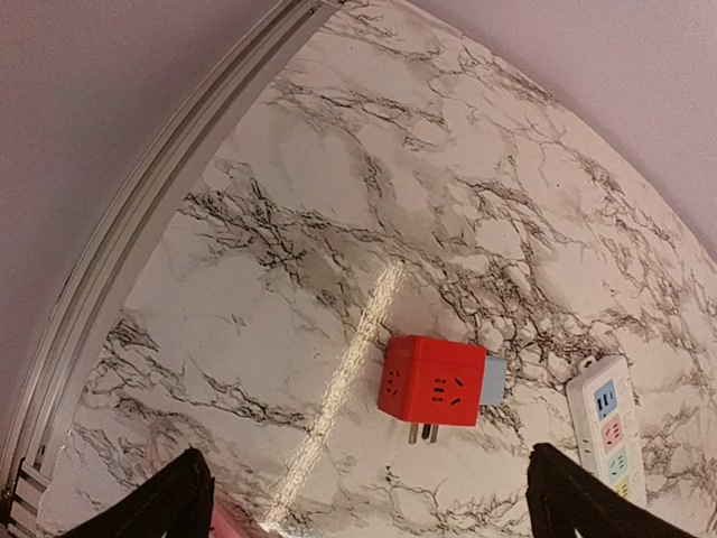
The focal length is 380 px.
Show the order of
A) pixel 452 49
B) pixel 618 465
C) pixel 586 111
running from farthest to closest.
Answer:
pixel 586 111 → pixel 452 49 → pixel 618 465

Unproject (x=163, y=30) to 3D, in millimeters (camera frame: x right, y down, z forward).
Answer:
(-165, -199, 233)

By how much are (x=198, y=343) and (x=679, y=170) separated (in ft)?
2.120

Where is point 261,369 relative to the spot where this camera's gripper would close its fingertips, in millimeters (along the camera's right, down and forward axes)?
(-80, 17, 181)

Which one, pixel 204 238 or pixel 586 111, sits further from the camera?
pixel 586 111

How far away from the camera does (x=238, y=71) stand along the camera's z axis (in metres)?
0.325

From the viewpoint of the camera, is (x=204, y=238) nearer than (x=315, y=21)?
Yes

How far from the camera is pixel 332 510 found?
0.873 ft

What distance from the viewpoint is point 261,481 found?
0.257m

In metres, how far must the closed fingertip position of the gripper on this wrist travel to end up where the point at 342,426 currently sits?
0.200

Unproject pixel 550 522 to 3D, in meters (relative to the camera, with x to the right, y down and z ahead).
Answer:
(0.048, 0.064, 0.076)

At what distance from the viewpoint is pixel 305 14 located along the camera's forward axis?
36.3 cm

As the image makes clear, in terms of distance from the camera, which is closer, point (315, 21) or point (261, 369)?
point (261, 369)

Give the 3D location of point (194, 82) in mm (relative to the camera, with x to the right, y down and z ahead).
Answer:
(-173, -196, 322)

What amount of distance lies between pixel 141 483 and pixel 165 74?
0.346 metres

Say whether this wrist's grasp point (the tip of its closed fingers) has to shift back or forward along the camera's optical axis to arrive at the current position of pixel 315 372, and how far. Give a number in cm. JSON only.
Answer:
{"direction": "forward", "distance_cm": 19.1}

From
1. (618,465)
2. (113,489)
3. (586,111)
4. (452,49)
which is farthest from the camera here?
(586,111)

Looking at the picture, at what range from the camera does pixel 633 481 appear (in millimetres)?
318

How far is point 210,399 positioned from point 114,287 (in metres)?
0.116

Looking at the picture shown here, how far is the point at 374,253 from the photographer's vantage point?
0.315 m

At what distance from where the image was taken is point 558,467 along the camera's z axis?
0.076 m

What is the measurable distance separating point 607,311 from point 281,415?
14.50 inches

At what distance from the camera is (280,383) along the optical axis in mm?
276

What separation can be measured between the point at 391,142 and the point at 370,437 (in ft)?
0.853

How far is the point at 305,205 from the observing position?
30.6cm

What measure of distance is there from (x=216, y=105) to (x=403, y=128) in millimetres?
179

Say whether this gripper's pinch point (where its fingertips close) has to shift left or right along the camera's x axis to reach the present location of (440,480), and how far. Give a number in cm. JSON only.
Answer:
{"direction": "right", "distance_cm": 6.5}
